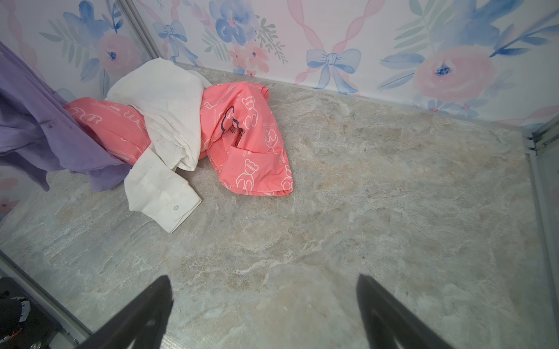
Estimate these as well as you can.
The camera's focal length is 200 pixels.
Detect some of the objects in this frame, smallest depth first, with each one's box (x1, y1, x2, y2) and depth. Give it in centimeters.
- pink printed garment: [200, 82, 293, 196]; 41.5 cm
- white garment: [124, 144, 201, 233]; 44.8 cm
- pink printed garment: [64, 98, 151, 165]; 44.9 cm
- white garment: [106, 58, 210, 171]; 51.6 cm

